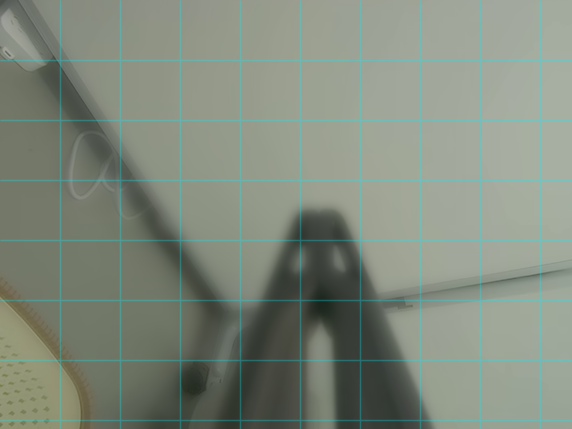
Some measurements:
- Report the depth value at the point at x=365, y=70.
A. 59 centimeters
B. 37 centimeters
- A.
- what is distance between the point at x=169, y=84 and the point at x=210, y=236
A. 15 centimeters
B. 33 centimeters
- B.
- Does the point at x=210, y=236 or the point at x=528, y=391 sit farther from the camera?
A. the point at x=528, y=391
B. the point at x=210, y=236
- A.
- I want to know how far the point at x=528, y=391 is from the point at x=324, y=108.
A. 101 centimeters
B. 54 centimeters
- A.
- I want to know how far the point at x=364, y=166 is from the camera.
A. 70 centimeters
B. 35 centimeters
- A.
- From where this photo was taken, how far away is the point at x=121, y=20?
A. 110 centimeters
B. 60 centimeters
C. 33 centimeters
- B.
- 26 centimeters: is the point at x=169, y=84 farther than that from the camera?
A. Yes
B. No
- A.
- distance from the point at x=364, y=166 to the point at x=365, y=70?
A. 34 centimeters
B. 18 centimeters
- B.
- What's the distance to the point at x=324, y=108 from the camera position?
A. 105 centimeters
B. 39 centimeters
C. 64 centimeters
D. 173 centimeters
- C.
